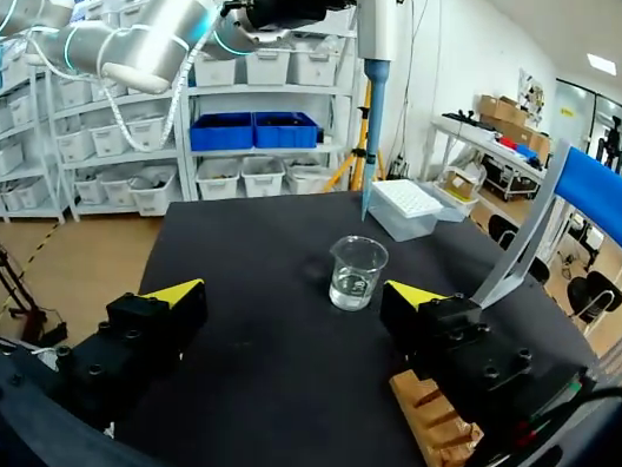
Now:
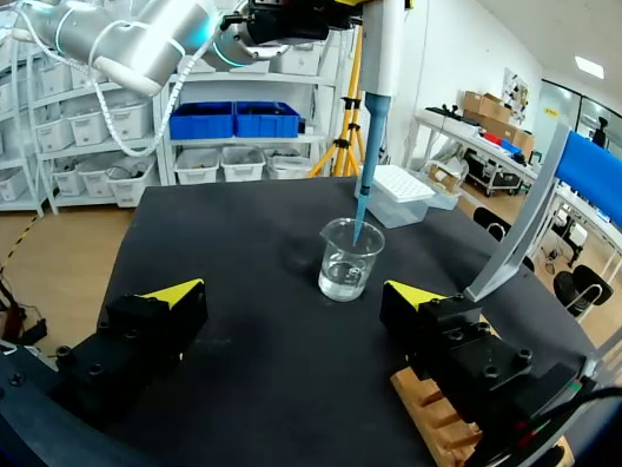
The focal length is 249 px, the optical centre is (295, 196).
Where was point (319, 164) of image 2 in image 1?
[338, 173]
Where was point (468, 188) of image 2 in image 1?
[486, 193]
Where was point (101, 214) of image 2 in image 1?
[123, 222]
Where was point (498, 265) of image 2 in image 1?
[498, 279]
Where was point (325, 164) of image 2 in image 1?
[344, 173]
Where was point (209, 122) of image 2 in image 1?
[228, 133]
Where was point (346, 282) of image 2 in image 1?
[353, 293]
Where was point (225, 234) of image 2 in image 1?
[246, 248]
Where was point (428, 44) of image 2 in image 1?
[442, 49]
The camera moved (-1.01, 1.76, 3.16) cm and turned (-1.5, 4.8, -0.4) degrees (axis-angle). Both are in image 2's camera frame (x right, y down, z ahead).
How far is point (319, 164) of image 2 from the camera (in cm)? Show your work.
Match in image 1: (338, 173)
Lens distortion: small
Without the rotation = (338, 173) rotated by (1.5, -4.8, 0.4) degrees = (317, 167)
Disparity in y = 167 − 164 = 3 px, too small to triangulate
Estimated depth ≈ 170.0 cm
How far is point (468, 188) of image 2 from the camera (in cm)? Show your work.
Match in image 1: (486, 193)
Lens distortion: too large to triangulate
Estimated depth ≈ 263.1 cm
